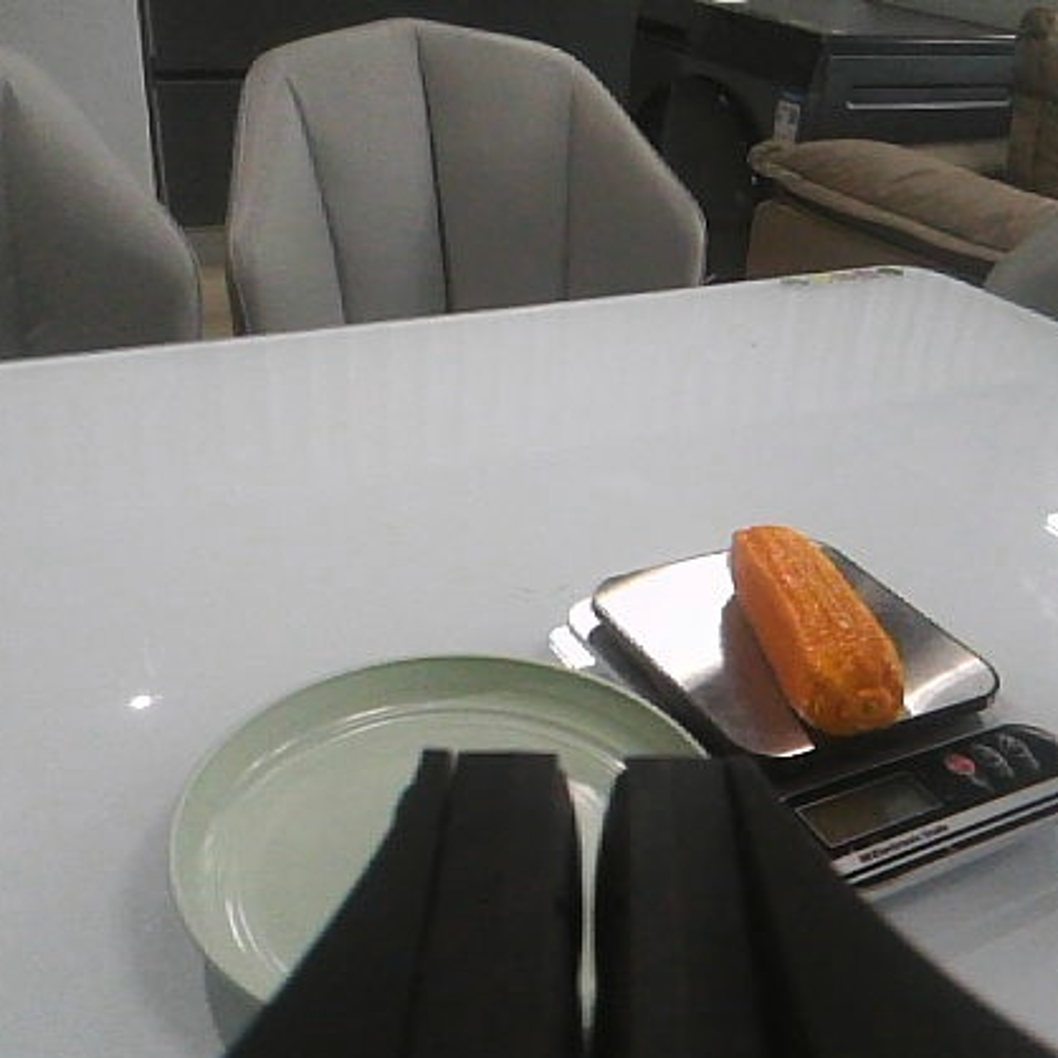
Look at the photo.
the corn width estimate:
0.043 metres.
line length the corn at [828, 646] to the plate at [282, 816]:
0.213 metres.
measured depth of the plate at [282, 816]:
0.458 metres.
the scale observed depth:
0.477 metres.
